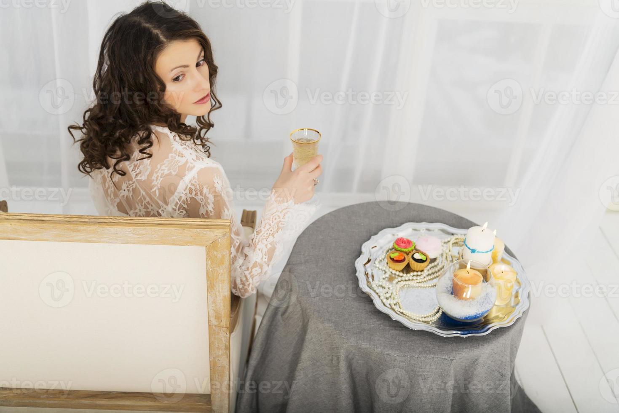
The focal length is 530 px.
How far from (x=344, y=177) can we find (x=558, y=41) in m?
1.10

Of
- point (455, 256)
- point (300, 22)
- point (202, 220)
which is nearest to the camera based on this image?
point (202, 220)

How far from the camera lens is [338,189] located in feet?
8.75

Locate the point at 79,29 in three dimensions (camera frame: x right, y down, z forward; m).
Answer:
(-0.90, -0.69, 2.09)

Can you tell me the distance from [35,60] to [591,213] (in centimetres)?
236

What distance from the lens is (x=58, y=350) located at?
3.96 ft

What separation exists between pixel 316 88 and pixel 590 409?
1.66 meters

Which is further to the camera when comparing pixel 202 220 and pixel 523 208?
pixel 523 208

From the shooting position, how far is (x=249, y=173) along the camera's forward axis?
2611 millimetres

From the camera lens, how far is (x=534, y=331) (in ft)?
7.41

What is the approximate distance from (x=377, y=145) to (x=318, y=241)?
1.03m

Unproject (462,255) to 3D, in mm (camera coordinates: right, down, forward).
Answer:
(406, 130, 1414)

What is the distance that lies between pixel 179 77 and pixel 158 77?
2.8 inches

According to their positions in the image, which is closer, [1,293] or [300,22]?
[1,293]

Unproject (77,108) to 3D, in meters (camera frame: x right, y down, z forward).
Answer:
(-1.00, -0.42, 2.29)

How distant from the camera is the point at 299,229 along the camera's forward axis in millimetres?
1550

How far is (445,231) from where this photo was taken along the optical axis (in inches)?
66.8

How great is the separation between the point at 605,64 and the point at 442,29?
680mm

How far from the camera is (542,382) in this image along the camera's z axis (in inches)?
79.7

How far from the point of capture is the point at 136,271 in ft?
3.53

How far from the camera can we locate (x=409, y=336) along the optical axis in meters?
1.31

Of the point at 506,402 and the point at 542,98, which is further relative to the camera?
the point at 542,98

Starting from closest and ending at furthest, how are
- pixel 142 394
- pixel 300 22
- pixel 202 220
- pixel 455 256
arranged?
pixel 202 220 < pixel 142 394 < pixel 455 256 < pixel 300 22
